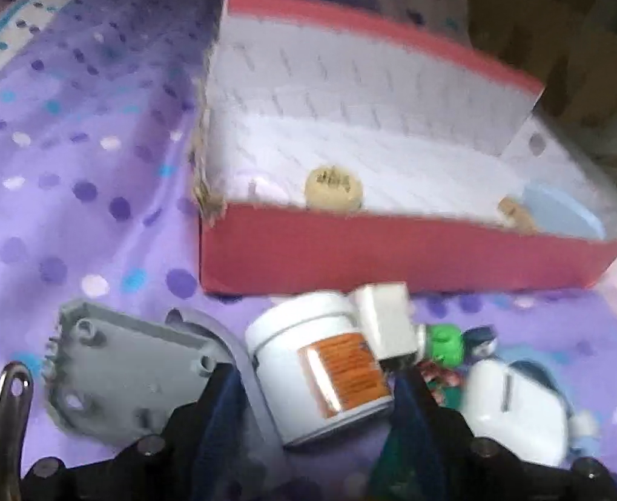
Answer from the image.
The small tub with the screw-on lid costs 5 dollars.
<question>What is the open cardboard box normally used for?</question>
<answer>Storing or packaging things</answer>
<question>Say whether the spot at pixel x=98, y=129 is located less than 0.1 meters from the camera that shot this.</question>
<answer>No</answer>
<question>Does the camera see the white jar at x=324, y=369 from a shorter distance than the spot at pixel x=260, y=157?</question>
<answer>Yes</answer>
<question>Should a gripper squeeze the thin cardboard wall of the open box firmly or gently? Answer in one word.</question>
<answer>Gently</answer>
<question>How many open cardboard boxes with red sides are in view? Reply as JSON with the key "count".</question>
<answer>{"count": 1}</answer>
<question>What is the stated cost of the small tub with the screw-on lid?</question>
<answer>The tub costs 5 dollars.</answer>
